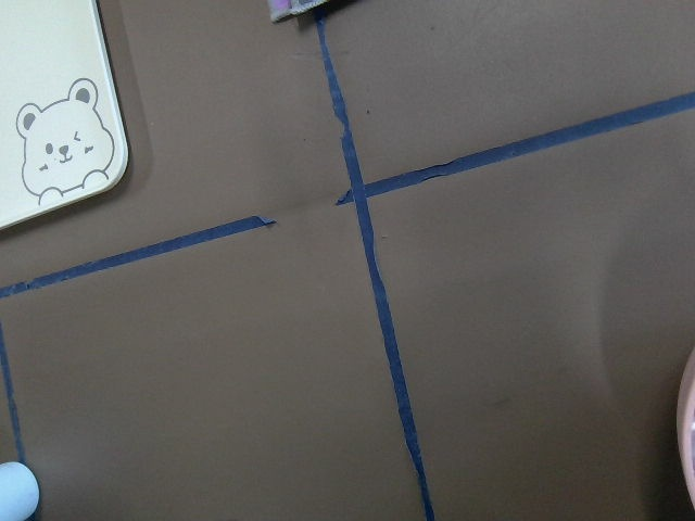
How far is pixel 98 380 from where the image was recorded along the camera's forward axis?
46.4cm

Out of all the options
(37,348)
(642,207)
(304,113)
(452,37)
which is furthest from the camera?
(37,348)

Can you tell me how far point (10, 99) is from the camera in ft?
1.602

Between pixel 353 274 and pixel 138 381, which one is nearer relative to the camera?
pixel 353 274

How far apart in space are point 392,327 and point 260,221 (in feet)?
0.450

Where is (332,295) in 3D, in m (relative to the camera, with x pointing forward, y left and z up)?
(0.392, 0.012, -0.029)

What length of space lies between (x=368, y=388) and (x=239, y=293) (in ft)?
0.430

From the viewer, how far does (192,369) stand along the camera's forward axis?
432mm

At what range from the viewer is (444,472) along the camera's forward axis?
368 mm

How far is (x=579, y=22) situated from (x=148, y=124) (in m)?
0.349

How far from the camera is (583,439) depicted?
0.338 metres

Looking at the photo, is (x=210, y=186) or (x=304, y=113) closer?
(x=304, y=113)

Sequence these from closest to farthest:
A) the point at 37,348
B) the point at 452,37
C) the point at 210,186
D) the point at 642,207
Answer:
the point at 642,207
the point at 452,37
the point at 210,186
the point at 37,348

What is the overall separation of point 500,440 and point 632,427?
85 millimetres

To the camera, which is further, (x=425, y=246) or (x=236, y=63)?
(x=236, y=63)

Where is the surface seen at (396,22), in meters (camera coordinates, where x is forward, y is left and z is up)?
(0.372, -0.036, 0.176)

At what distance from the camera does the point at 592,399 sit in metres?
0.336

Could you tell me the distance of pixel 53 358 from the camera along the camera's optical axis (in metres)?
0.480

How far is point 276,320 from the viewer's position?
1.336 ft

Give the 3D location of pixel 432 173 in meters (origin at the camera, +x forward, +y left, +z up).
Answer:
(0.366, -0.061, 0.063)

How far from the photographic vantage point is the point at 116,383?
457 mm

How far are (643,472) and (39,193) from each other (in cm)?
54.8

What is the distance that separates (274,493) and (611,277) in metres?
0.306
